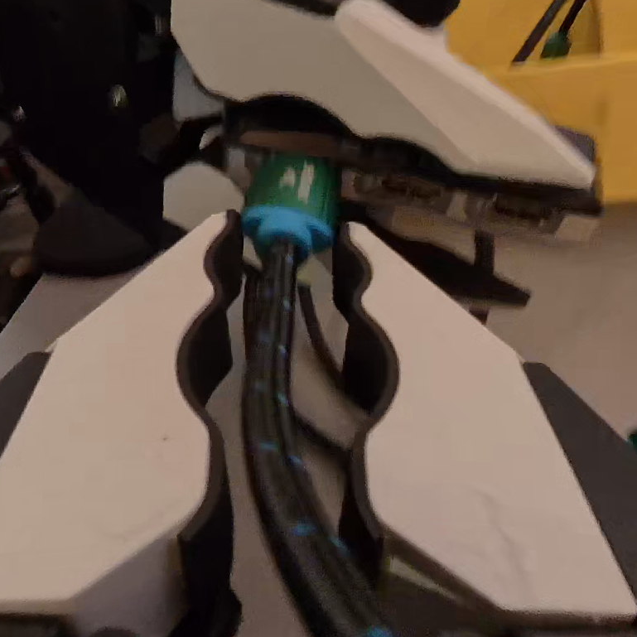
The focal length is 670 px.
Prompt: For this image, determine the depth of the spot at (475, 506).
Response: 7.5 cm

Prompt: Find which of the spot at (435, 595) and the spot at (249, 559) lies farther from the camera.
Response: The spot at (249, 559)

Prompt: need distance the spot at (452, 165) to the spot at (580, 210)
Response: 2.9 cm

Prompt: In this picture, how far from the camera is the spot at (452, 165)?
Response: 14.4 cm

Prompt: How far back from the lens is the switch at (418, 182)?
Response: 15.3 cm

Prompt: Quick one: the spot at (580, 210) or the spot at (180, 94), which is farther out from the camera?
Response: The spot at (180, 94)

